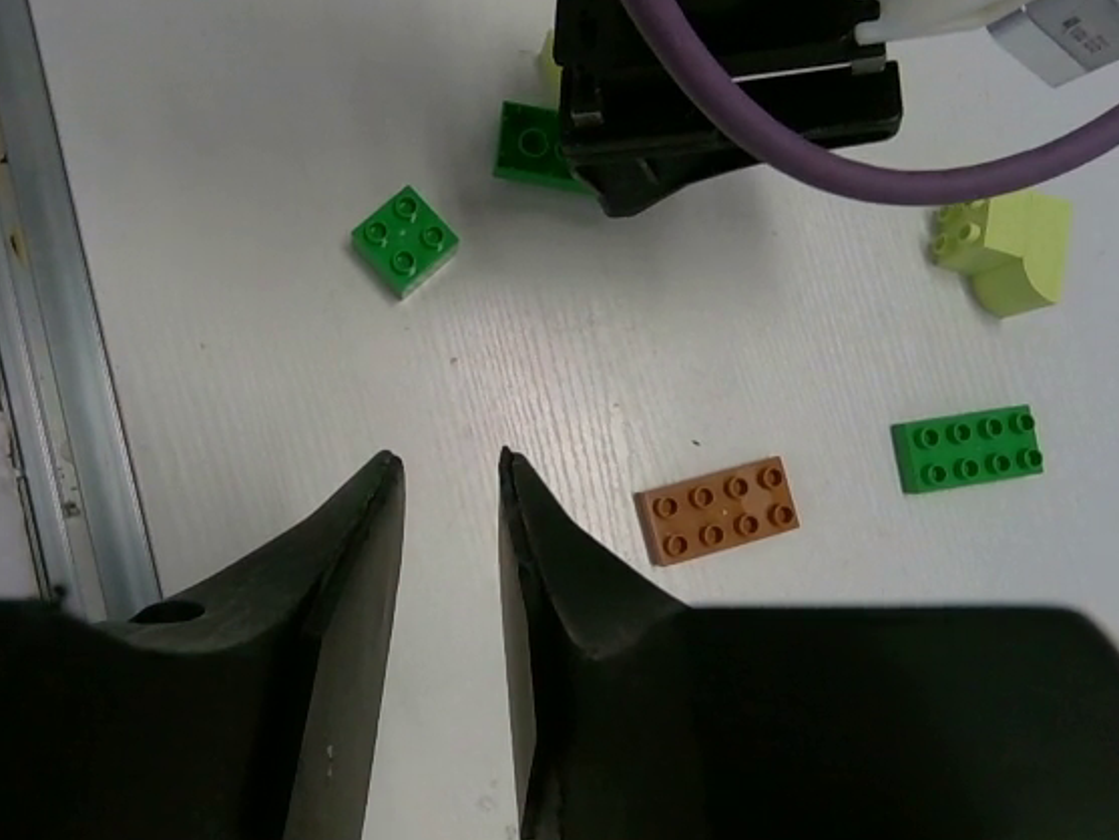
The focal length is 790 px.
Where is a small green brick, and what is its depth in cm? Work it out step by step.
Position in the image: (404, 238)
Edge pixels: (371, 272), (434, 213)
Size in the image = √((434 - 371)² + (272 - 213)²) = 86 px
Real size ≈ 3.5 cm
Distance = focal length · real size / size in the image = 790 · 3.5 / 86 = 32.2 cm
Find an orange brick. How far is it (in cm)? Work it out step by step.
Position in the image: (720, 511)
Edge pixels: (642, 532), (790, 492)
Size in the image = √((790 - 642)² + (532 - 492)²) = 153 px
Real size ≈ 6.7 cm
Distance = focal length · real size / size in the image = 790 · 6.7 / 153 = 34.6 cm
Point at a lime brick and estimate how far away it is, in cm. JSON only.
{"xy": [1007, 254], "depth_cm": 33.7}
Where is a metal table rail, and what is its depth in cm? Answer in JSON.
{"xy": [21, 290], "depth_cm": 32.0}
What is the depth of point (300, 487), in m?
0.32
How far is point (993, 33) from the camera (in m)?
0.20
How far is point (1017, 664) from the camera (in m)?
0.03
